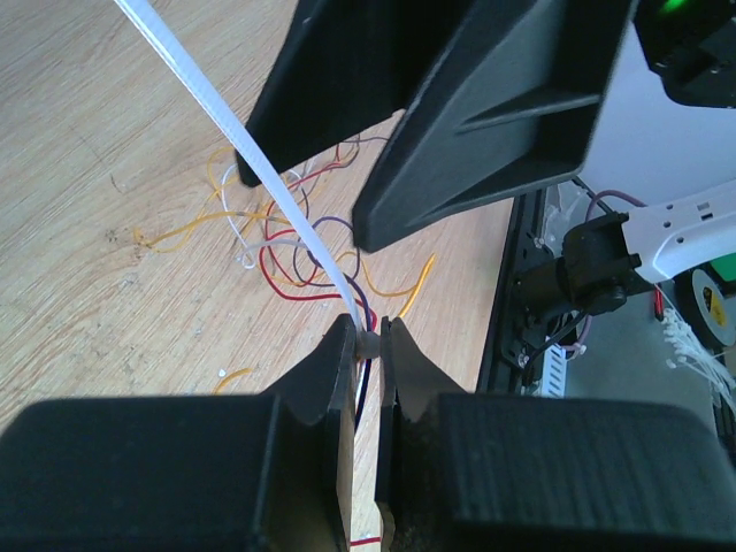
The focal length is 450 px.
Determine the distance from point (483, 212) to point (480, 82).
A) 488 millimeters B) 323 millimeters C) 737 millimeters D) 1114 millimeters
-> A
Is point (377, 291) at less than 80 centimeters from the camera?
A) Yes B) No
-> A
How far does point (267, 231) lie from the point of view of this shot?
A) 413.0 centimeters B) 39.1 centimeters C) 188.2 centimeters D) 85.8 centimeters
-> B
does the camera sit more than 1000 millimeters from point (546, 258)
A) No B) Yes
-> A
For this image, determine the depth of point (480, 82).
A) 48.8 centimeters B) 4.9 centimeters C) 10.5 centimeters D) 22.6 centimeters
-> C
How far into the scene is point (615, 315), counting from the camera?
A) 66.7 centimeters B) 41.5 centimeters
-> A
